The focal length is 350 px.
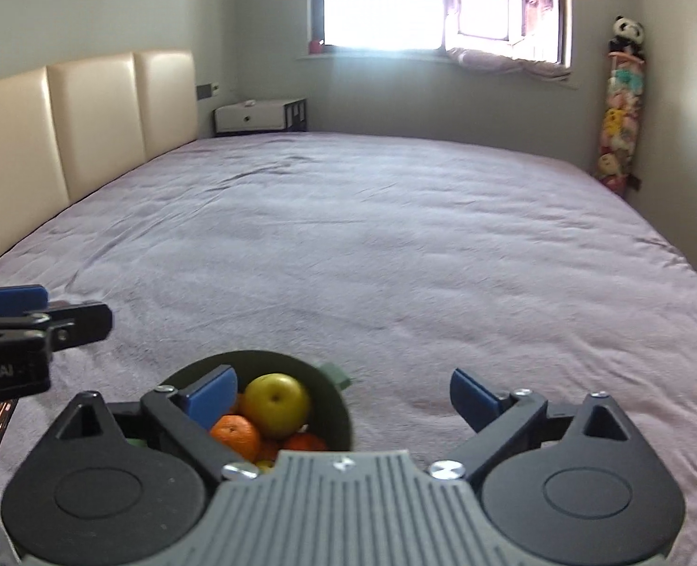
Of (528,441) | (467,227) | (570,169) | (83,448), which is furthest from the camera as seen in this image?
(570,169)

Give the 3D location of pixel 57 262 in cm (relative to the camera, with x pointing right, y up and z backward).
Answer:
(-68.4, 5.1, -62.0)

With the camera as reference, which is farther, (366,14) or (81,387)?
(366,14)

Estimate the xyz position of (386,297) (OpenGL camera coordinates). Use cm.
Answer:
(5.5, -2.1, -51.3)

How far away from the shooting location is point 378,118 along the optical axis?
82.54 inches

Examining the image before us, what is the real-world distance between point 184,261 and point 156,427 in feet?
1.973

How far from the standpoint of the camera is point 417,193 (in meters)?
0.878

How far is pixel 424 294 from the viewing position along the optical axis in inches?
20.35

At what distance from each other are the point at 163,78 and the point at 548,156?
231.0cm

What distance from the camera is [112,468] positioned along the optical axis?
0.049m

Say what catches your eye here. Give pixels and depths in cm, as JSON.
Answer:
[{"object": "orange", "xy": [235, 436], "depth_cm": 24.6}, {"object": "yellow apple", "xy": [277, 403], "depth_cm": 27.7}, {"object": "lilac bedspread", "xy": [397, 253], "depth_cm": 62.2}]

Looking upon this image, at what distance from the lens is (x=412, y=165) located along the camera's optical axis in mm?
1099

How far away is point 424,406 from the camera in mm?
352

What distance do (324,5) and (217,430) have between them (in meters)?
2.572

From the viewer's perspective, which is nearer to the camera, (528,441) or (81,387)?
(528,441)

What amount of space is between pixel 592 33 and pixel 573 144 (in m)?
0.862

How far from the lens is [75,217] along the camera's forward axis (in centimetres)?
85.2

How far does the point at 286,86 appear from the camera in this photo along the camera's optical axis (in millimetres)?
2093
